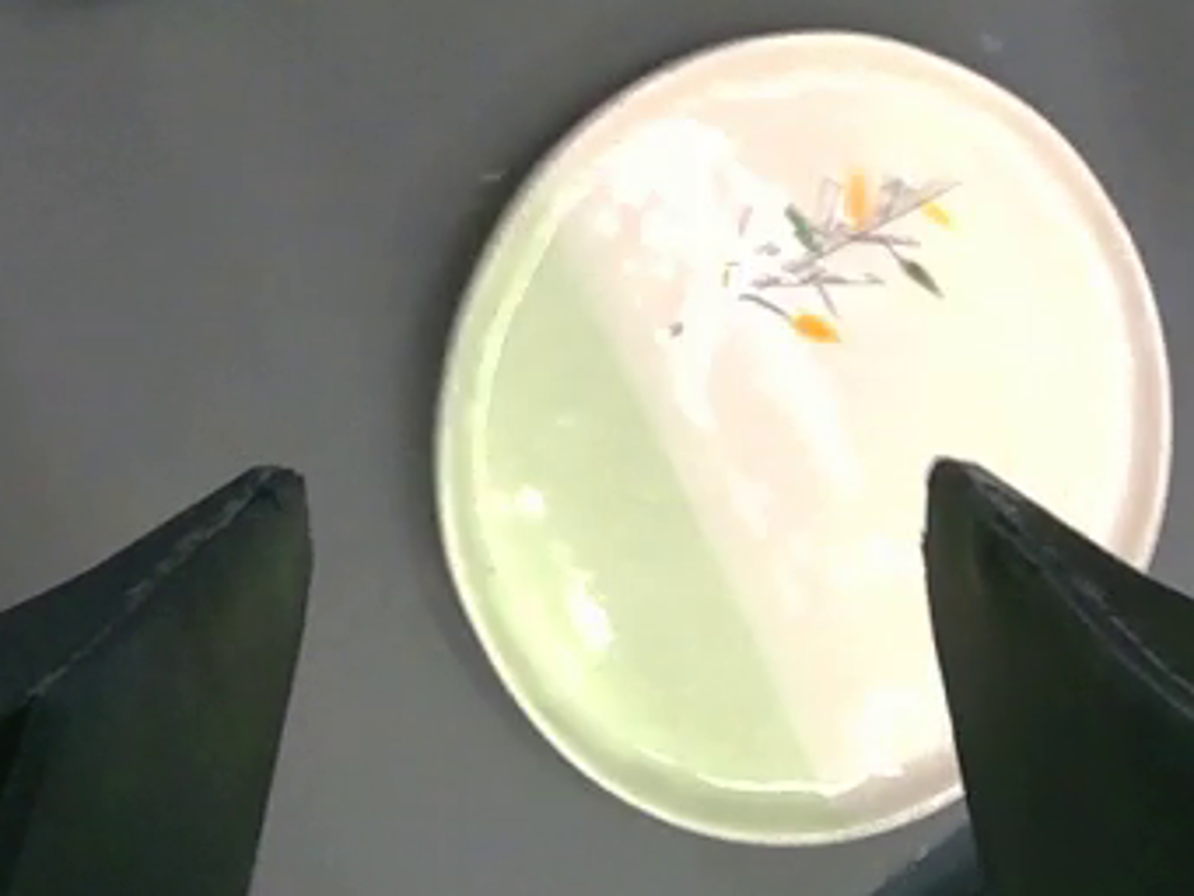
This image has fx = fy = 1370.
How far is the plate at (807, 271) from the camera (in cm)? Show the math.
True size ≈ 21.0 cm
Opposite edges: (547, 734), (1037, 117)
Size in pixels = √((1037 − 547)² + (734 − 117)²) = 788 px
Distance from the camera = focal length × true size ÷ size in pixels = 1370 × 21.0 ÷ 788 = 36.5 cm
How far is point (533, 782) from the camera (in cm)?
34.7
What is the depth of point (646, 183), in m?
0.344
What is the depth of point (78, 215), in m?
0.307
